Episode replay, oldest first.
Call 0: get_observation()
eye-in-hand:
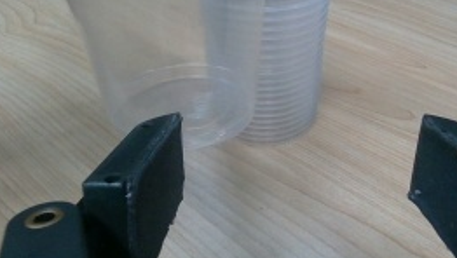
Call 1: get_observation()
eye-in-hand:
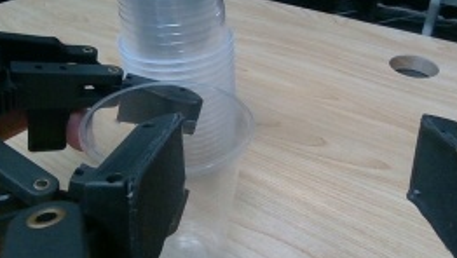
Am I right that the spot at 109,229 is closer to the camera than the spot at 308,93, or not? yes
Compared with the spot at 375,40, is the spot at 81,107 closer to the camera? yes
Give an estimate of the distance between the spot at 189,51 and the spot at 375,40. 30.1cm
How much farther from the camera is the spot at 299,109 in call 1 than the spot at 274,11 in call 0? 15.3cm
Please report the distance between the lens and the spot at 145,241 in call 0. 7.6cm
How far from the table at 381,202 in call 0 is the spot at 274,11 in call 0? 11.7cm
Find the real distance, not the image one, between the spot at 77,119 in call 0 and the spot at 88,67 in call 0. 6.4cm
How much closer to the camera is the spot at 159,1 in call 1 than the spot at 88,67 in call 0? 11.7cm
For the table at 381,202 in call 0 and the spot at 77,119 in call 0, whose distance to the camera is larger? the spot at 77,119 in call 0
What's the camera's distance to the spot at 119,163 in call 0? 7.6cm
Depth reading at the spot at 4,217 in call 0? 21.2cm
